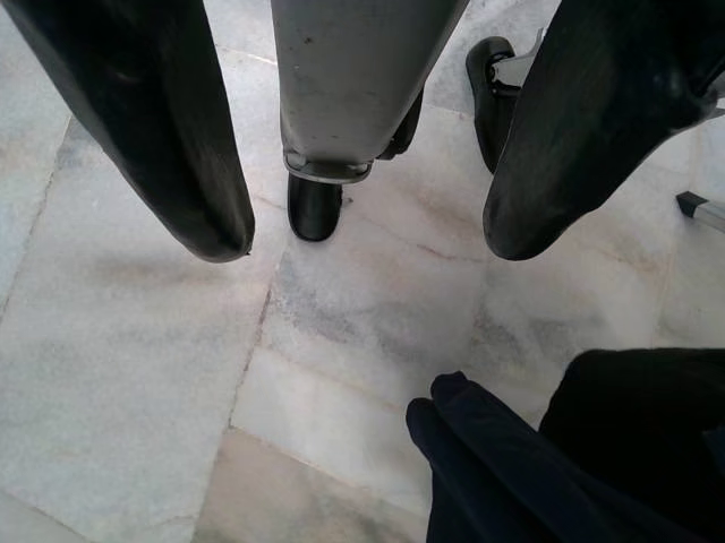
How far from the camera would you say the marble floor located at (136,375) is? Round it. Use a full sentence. The marble floor located at (136,375) is at a depth of 58 centimetres.
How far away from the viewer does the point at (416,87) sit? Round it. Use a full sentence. The point at (416,87) appears at a camera distance of 16 centimetres.
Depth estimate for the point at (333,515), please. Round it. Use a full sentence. The z-distance from the camera to the point at (333,515) is 59 centimetres.
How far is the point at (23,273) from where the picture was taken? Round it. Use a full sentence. The camera's distance to the point at (23,273) comes out to 57 centimetres.
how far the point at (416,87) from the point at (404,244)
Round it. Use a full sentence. The distance from the point at (416,87) to the point at (404,244) is 45 centimetres.
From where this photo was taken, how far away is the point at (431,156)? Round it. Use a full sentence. The point at (431,156) is at a depth of 61 centimetres.
